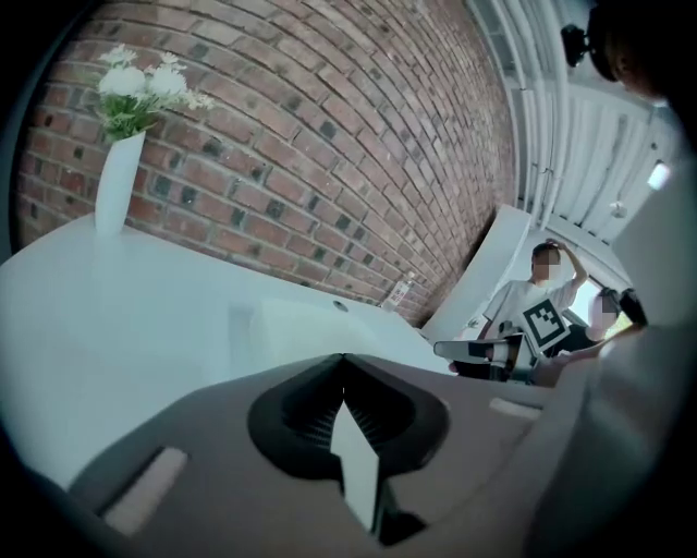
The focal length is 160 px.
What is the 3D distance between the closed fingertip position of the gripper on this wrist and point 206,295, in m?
0.291

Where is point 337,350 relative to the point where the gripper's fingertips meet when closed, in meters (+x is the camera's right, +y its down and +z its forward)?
(-0.029, 0.106, 0.230)

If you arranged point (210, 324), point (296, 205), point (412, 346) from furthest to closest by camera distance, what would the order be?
point (412, 346)
point (296, 205)
point (210, 324)

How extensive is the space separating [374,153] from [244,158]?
34.2 centimetres

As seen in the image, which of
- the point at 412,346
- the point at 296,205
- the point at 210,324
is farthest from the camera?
the point at 412,346

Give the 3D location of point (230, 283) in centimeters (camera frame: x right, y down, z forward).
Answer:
(-24.9, 1.4, 31.1)

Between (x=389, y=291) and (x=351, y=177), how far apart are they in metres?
0.563

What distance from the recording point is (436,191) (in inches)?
24.01

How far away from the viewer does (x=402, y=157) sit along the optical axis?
452mm

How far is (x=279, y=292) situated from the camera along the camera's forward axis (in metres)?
0.400

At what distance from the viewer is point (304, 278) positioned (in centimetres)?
51.4

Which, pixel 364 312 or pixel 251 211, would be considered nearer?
pixel 251 211

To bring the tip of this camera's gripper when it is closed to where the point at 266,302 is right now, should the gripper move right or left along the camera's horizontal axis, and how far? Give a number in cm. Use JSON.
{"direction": "left", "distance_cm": 18.4}

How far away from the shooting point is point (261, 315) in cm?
29.8

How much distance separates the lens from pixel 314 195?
1.302ft

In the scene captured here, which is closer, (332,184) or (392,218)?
(332,184)

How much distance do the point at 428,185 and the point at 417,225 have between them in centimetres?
16.9

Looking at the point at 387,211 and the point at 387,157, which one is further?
the point at 387,211

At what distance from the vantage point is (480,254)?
3.466 feet

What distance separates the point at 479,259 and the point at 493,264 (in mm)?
112

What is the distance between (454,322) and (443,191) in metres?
0.948

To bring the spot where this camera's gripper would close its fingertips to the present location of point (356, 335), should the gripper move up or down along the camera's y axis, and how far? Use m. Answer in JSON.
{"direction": "down", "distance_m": 0.108}

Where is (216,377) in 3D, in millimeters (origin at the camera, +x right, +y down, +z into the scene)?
(-157, 121, 149)

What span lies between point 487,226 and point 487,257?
0.363 m

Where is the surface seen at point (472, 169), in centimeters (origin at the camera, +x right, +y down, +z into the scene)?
(67.2, -57.8, 65.8)

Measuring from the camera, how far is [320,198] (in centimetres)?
41.0

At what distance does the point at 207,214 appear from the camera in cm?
28.9
